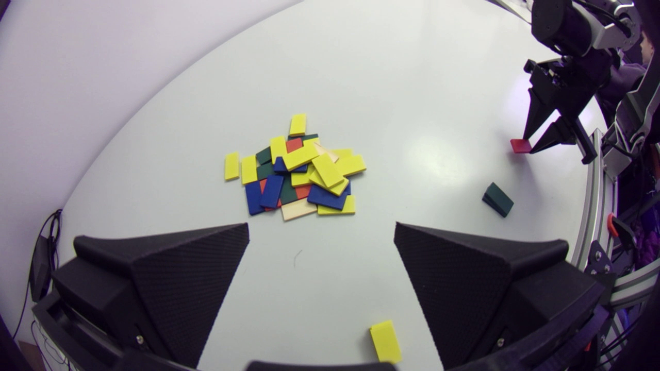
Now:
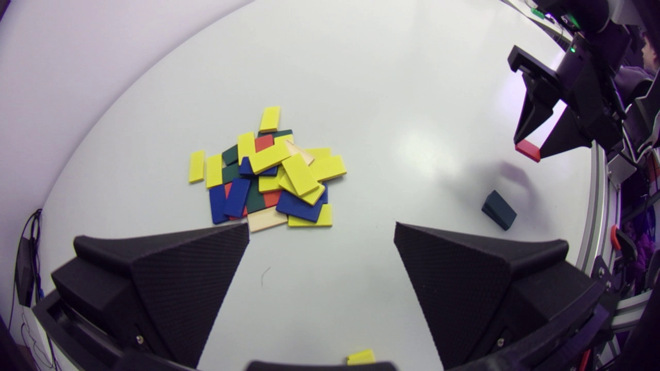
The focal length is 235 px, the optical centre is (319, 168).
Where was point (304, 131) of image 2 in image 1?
[328, 134]
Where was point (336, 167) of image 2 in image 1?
[358, 164]
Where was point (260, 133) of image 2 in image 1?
[290, 136]
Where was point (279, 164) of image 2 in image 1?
[309, 162]
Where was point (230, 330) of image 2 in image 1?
[263, 308]
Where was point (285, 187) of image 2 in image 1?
[315, 181]
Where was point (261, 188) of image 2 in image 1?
[293, 183]
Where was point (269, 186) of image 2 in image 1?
[301, 181]
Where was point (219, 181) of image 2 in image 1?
[254, 178]
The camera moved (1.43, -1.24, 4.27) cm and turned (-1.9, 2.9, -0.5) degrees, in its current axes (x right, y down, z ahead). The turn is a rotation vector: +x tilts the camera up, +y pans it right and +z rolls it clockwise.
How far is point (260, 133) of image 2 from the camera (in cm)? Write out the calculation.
In image 1: (290, 136)
Lens distortion: small
Without the rotation = (290, 136) rotated by (1.9, -2.9, 0.5) degrees = (278, 127)
Parallax in x = 278 - 260 = 18 px
Pixels from centre = 278 - 319 = -41 px
Depth = (focal length × move right - pixels from centre × move ahead) / parallax = (235 × 1.43 - (-41) × 4.27) / 18 = (336.05 - (-175.07)) / 18 = 511.12 / 18 = 28.4 cm
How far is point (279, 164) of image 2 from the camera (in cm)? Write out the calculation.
In image 1: (309, 162)
Lens distortion: small
Without the rotation = (309, 162) rotated by (1.9, -2.9, 0.5) degrees = (297, 154)
Parallax in x = 297 - 279 = 18 px
Pixels from centre = 297 - 319 = -22 px
Depth = (focal length × move right - pixels from centre × move ahead) / parallax = (235 × 1.43 - (-22) × 4.27) / 18 = (336.05 - (-93.94)) / 18 = 429.99 / 18 = 23.9 cm
